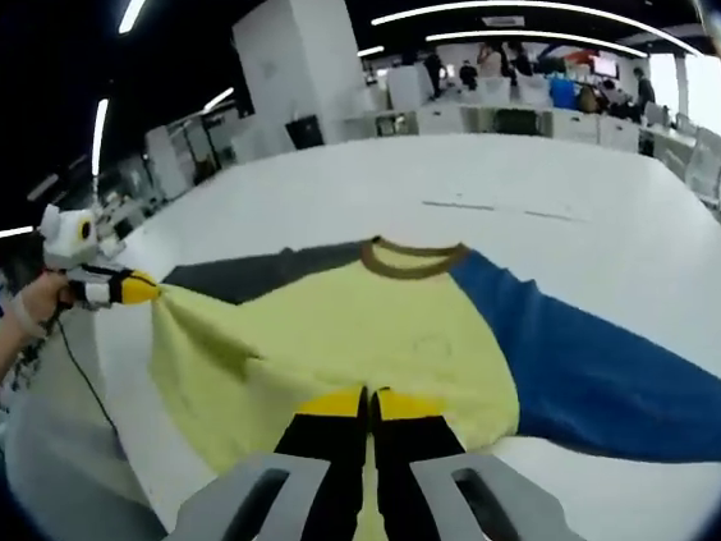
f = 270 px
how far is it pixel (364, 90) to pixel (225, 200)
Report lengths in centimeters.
approximately 200.7cm
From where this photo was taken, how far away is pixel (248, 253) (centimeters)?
approximately 46.0cm
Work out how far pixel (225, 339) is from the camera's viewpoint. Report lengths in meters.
approximately 0.217m
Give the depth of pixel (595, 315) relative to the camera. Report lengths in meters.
approximately 0.187m
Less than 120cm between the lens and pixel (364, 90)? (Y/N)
N
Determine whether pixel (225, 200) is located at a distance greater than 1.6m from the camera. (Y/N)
N
